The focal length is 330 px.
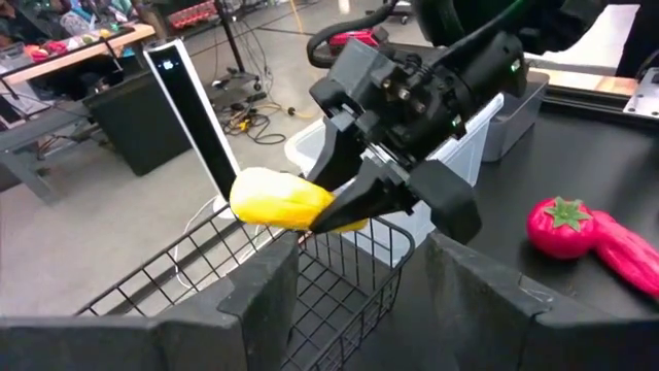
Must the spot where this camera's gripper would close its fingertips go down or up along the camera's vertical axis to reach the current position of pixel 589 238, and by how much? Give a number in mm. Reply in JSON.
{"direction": "down", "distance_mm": 36}

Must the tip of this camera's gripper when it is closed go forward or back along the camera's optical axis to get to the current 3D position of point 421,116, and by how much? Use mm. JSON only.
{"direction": "forward", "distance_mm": 125}

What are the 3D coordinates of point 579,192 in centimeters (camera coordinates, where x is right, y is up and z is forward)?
(35.3, -0.5, 47.2)

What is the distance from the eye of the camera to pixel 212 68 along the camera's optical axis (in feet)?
11.892

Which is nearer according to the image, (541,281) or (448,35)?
(448,35)

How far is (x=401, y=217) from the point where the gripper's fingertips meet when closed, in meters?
0.277

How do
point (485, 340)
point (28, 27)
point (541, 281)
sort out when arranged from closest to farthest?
point (485, 340), point (541, 281), point (28, 27)

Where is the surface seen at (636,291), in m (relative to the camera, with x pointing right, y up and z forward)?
(0.327, -0.110, 0.355)

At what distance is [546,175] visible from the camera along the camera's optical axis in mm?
510

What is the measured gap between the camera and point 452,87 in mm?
237

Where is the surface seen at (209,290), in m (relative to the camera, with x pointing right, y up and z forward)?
(-0.025, -0.021, 0.067)

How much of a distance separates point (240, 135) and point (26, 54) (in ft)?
4.432

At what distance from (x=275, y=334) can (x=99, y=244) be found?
2.309 meters

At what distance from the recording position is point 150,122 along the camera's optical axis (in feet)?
7.869

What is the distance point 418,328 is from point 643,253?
25.4cm

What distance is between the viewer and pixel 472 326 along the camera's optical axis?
75mm

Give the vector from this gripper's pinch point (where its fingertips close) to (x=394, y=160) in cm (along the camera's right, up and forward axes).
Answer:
(3.6, 4.0, 14.0)

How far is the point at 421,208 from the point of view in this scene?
403mm

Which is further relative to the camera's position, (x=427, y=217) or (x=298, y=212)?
(x=427, y=217)

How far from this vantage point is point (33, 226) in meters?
2.226

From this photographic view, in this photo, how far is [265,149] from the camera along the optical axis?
95.11 inches

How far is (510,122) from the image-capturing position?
1.697 feet

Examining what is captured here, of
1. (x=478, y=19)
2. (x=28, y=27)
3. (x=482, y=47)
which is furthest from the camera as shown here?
(x=28, y=27)

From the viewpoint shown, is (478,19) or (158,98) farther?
(158,98)

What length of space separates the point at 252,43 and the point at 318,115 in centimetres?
225.2

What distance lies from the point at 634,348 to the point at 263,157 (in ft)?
7.798

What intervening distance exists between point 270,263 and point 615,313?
1.374 feet
